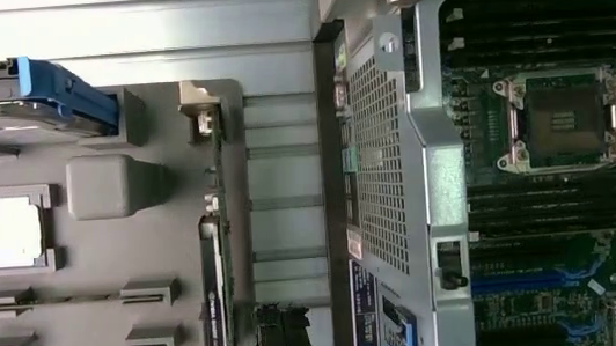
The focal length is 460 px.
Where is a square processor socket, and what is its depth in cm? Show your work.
Pixel: (564, 113)
Opposite edges: (558, 70), (563, 172)
Size in pixels = sqrt((563 - 558)**2 + (172 - 70)**2) = 102 px
True size ~ 7.5 cm
Depth = focal length * true size / size in pixels = 460 * 7.5 / 102 = 33.8 cm
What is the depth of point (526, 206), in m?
0.332
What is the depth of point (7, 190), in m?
0.329
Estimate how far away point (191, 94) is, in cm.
22.2
